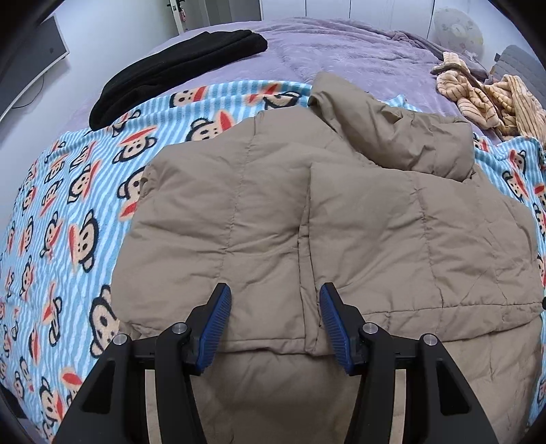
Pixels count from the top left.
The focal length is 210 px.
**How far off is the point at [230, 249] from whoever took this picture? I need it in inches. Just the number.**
5.6

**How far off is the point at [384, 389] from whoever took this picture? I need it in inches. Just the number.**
1.7

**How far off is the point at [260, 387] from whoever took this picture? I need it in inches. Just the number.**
4.3

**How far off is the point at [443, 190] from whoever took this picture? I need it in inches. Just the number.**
5.8

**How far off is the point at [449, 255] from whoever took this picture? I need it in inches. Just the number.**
4.9

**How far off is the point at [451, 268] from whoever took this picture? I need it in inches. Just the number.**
4.7

